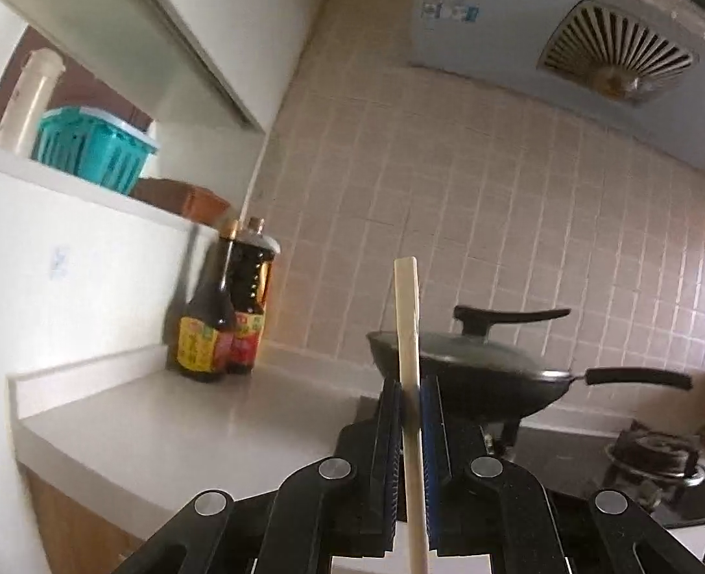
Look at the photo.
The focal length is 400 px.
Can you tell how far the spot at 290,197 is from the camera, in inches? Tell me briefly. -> The spot at 290,197 is at a depth of 33.9 inches.
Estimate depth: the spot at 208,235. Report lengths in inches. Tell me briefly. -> The spot at 208,235 has a depth from the camera of 28.1 inches.
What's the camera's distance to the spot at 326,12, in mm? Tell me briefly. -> The estimated depth of the spot at 326,12 from the camera is 864 millimetres.
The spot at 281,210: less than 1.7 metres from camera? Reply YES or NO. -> YES
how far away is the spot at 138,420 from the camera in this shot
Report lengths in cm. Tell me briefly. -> The range from the camera to the spot at 138,420 is 40.7 centimetres.
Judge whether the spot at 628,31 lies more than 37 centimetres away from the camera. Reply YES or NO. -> YES
